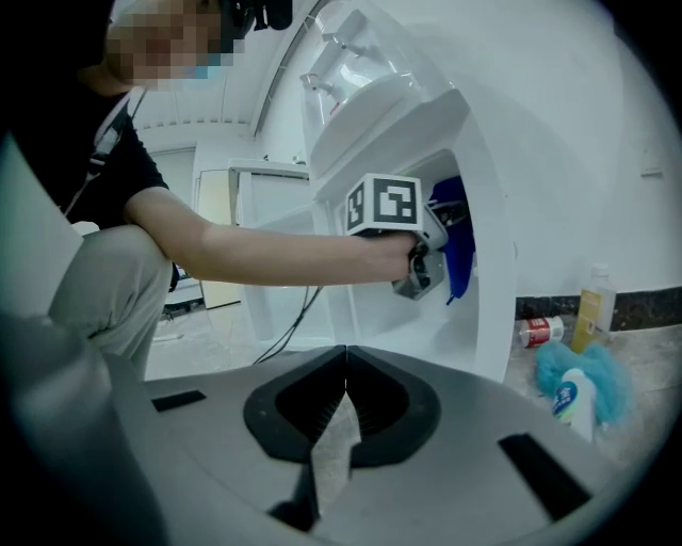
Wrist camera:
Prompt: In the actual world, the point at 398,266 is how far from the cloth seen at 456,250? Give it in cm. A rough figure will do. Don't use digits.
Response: Ten centimetres

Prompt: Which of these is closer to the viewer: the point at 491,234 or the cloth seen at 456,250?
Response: The point at 491,234

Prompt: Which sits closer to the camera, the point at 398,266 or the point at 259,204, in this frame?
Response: The point at 398,266

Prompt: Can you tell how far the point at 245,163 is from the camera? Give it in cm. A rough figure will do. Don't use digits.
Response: Fifty-nine centimetres

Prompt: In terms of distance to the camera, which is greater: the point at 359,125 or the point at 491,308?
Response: The point at 359,125

